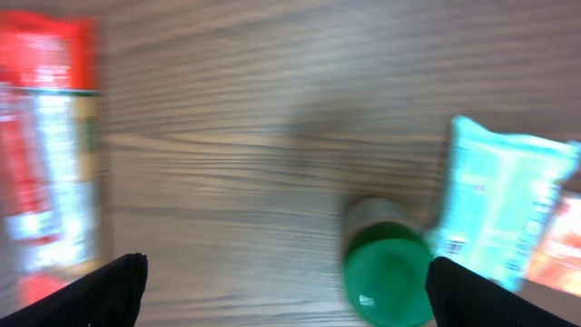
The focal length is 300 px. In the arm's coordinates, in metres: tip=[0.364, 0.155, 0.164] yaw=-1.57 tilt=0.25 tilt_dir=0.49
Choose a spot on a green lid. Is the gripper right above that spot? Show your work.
Green lid: at (386, 264)
Where the gripper would land: (312, 162)
Gap right in the image ≈ 0.050 m
Gap up in the image ≈ -0.046 m
Image right, in the arm's axes = (cos(yaw), sin(yaw)) = (cos(-1.57), sin(-1.57)) = (0.001, -1.000)
Image up, in the arm's axes = (-sin(yaw), cos(yaw)) = (1.000, 0.001)
Move = gap right × image right + gap up × image up = 0.050 × (0.001, -1.000) + (-0.046) × (1.000, 0.001) = (-0.046, -0.050) m
Goal = tip + move = (0.364, 0.155) + (-0.046, -0.050) = (0.318, 0.105) m
Distance to move = √((-0.046)² + (-0.050)²) = 0.068 m
Lined up (within 0.02 m)? 0.068 ≥ 0.02, so no
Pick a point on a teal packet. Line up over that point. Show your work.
Teal packet: at (509, 168)
Where the gripper would land: (312, 162)
Gap right in the image ≈ 0.146 m
Gap up in the image ≈ 0.005 m, ignoring height (the point only appears below the landing spot because of the viewpoint)
Image right, in the arm's axes = (cos(yaw), sin(yaw)) = (cos(-1.57), sin(-1.57)) = (0.001, -1.000)
Image up, in the arm's axes = (-sin(yaw), cos(yaw)) = (1.000, 0.001)
Move = gap right × image right + gap up × image up = 0.146 × (0.001, -1.000) + 0.005 × (1.000, 0.001) = (0.005, -0.146) m
Goal = tip + move = (0.364, 0.155) + (0.005, -0.146) = (0.369, 0.009) m
Distance to move = √(0.005² + (-0.146)²) = 0.146 m
Lined up already (within 0.02 m)? 0.146 ≥ 0.02, so no
